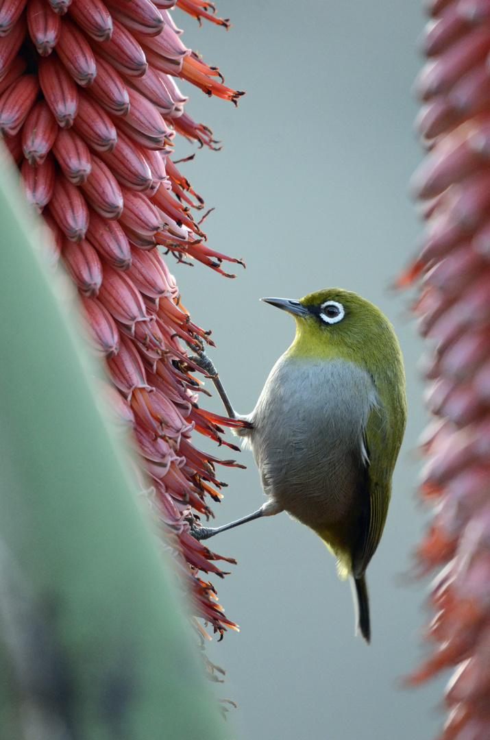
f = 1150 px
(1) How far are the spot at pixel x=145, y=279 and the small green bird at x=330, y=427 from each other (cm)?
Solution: 12.6 centimeters
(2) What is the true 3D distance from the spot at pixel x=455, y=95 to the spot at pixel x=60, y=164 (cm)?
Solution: 7.1 centimeters
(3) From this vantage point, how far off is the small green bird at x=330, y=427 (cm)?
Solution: 31.1 centimeters
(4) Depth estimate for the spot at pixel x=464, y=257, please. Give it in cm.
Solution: 15.0 centimeters
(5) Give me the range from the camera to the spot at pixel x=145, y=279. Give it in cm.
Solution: 19.6 centimeters
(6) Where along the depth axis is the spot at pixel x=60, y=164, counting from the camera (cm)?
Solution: 18.9 centimeters
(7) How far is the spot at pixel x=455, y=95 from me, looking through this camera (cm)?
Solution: 14.8 centimeters
